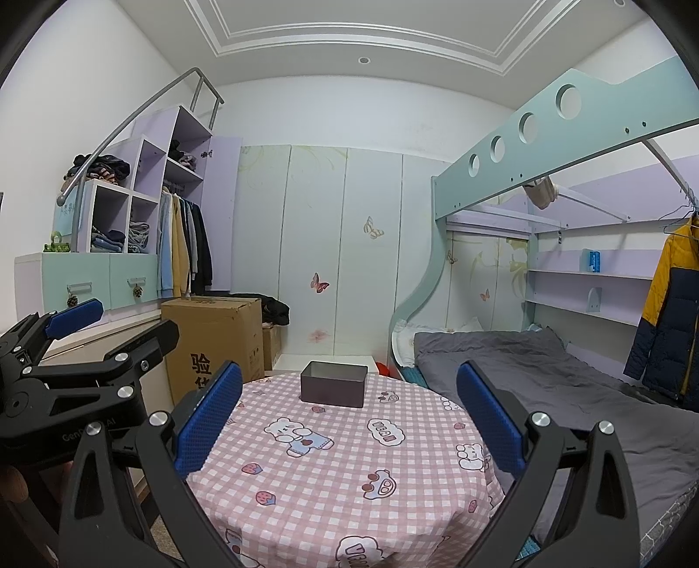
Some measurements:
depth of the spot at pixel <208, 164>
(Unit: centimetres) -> 157.3
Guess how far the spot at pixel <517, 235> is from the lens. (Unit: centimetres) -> 178.2
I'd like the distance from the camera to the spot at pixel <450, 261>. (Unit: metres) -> 1.797
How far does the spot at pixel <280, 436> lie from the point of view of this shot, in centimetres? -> 41.9
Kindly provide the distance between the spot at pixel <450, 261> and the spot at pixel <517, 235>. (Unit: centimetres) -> 63.8
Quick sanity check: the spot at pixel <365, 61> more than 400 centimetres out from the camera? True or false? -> false
